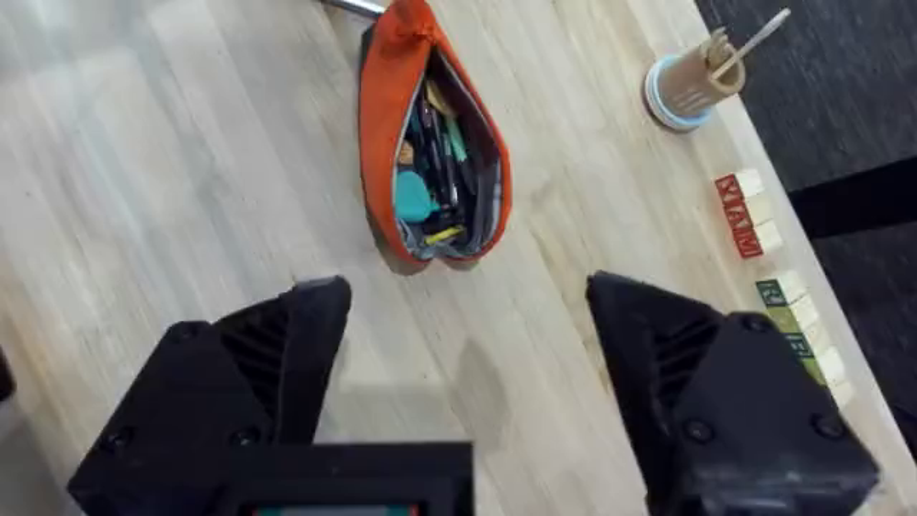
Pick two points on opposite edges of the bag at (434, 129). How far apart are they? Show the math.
Physical size ≈ 10.6 cm
Edges: (360, 136), (494, 125)
Size in pixels = √((494 - 360)² + (136 - 125)²) = 134 px
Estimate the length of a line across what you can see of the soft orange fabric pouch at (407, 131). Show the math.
Physical size ≈ 10.7 cm
Edges: (360, 134), (494, 126)
Size in pixels = √((494 - 360)² + (134 - 126)²) = 134 px
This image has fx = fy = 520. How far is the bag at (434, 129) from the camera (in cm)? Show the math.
Depth = focal length · physical size / size in pixels = 520 · 10.6 / 134 = 41.1 cm
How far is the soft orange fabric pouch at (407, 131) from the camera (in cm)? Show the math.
Depth = focal length · physical size / size in pixels = 520 · 10.7 / 134 = 41.5 cm
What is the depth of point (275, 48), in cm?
45.3
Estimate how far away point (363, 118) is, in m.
0.427
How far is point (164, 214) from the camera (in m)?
0.408
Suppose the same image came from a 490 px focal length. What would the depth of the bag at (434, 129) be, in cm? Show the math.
Depth = focal length · physical size / size in pixels = 490 · 10.6 / 134 = 38.8 cm
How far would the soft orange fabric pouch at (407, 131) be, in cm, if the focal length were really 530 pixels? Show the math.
Depth = focal length · physical size / size in pixels = 530 · 10.7 / 134 = 42.3 cm
